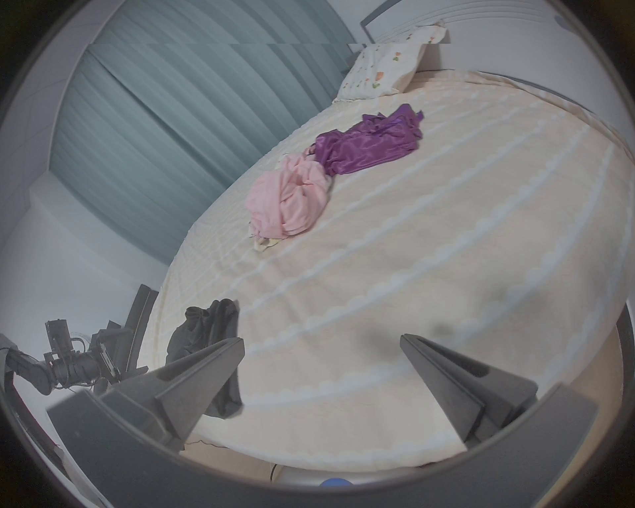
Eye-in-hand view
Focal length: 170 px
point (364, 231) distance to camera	9 in
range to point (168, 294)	29 in
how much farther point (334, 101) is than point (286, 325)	28 in
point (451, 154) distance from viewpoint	8 in
